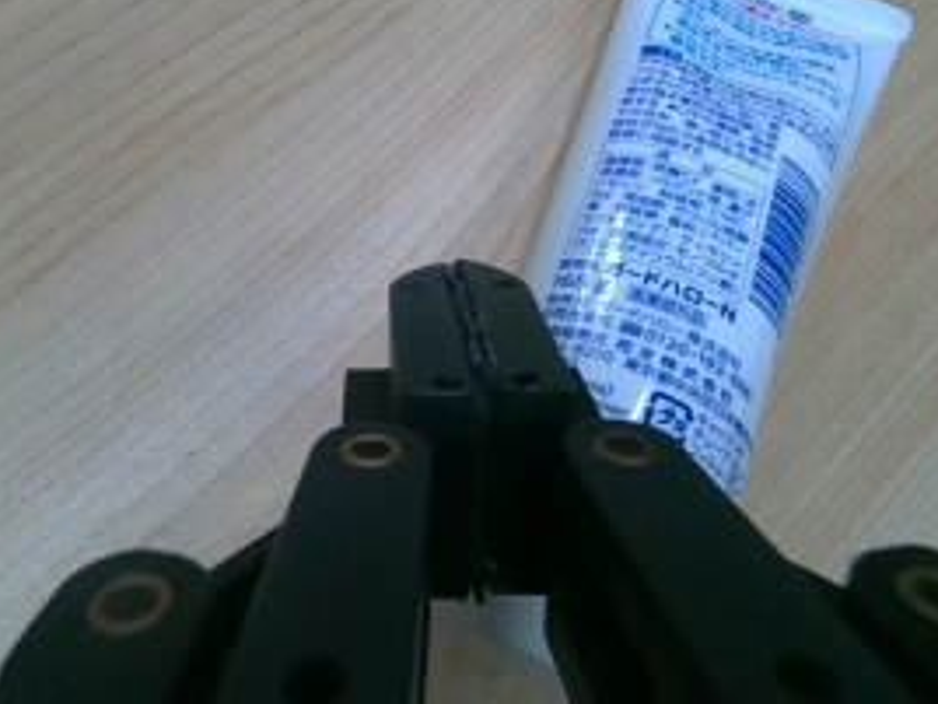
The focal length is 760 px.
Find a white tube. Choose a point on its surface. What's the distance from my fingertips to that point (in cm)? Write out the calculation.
Where the fingertips would meet: pixel (436, 334), depth ≈ 11.4 cm
White tube: pixel (750, 57), depth ≈ 14.6 cm
Ahead = object depth − fingertip depth = 14.6 − 11.4 = 3.2 cm
Right of the fingertips ≈ 6.4 cm
Down from the fingertips ≈ -5.1 cm
Total distance = √(ahead² + right² + down²) = √(3.2² + 6.4² + (-5.1)²) = 8.8 cm
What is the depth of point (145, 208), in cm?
14.3
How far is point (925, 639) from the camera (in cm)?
5.3
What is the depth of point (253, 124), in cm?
15.0
